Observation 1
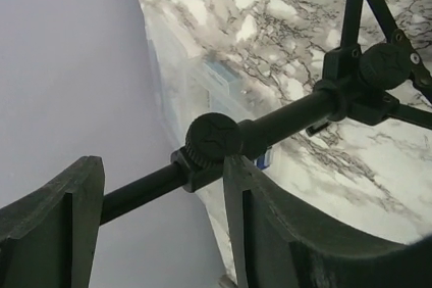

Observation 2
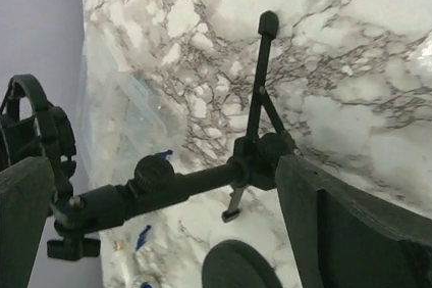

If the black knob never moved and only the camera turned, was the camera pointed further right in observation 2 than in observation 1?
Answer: yes
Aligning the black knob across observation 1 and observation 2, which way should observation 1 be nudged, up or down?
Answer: down
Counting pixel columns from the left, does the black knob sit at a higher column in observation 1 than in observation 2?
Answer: yes
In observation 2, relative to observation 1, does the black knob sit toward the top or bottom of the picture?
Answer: bottom
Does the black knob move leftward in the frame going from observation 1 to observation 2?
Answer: yes
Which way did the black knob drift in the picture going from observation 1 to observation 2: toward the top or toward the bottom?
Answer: toward the bottom
